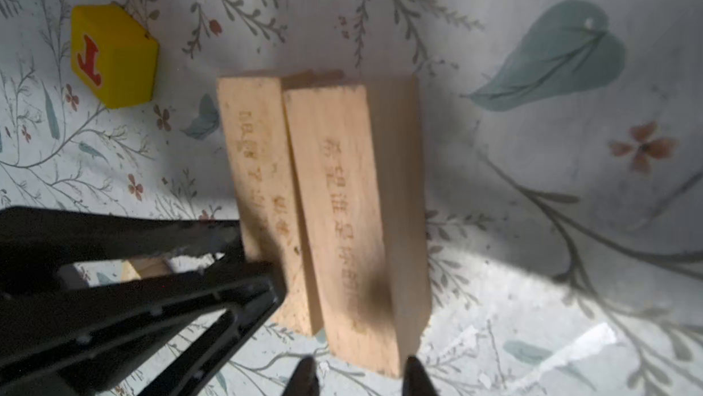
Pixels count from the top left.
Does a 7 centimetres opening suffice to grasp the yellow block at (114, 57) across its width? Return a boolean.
True

